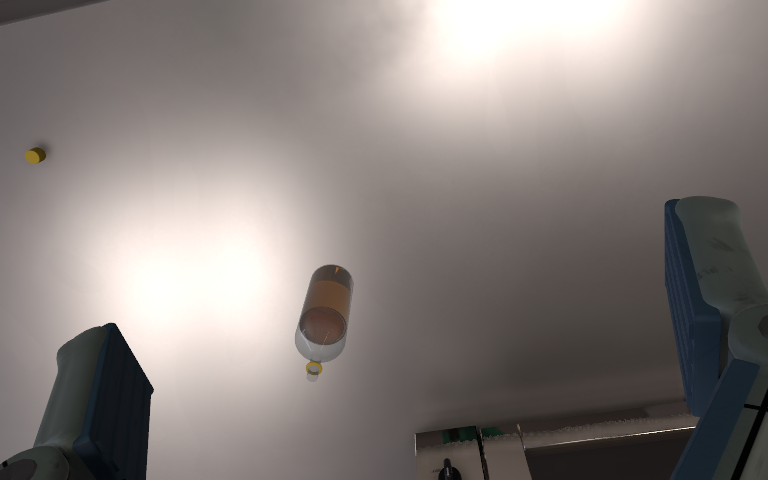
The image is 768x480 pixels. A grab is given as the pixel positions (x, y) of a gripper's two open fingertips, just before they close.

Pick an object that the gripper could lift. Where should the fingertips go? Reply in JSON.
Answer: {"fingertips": [[27, 140], [48, 168]]}

